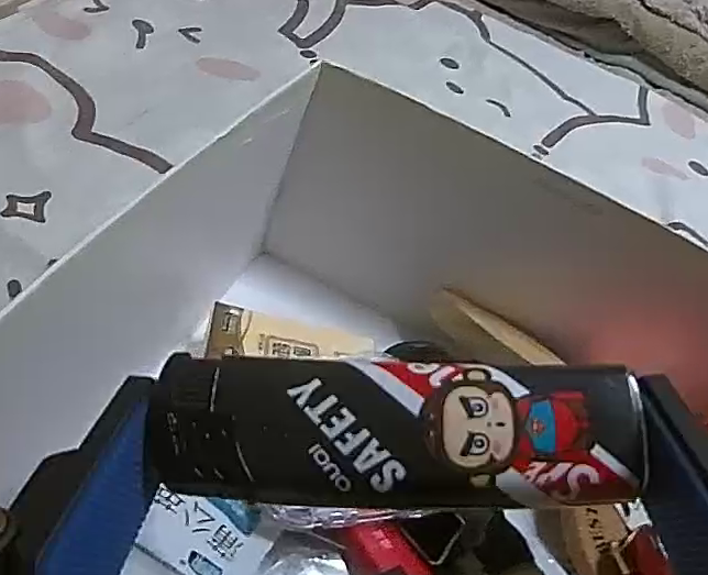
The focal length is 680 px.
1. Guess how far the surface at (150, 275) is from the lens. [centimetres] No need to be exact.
22 centimetres
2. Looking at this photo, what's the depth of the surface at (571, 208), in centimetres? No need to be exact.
29 centimetres
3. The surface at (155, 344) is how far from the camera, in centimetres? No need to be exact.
25 centimetres
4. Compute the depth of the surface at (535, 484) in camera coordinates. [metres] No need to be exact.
0.10 metres
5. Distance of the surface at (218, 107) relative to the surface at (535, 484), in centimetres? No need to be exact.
40 centimetres
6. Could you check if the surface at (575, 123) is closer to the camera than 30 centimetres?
nope
